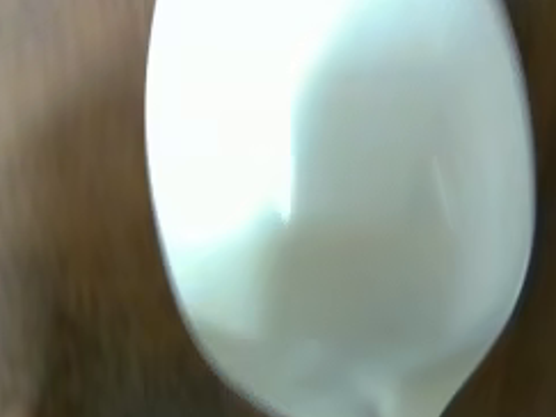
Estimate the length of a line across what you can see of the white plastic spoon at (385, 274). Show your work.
Actual size ≈ 3.6 cm
Opposite edges: (170, 274), (522, 274)
Apparent size = 522 - 170 = 352 px
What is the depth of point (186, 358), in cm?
8.4
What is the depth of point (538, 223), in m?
0.081
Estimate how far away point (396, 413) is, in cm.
8.8
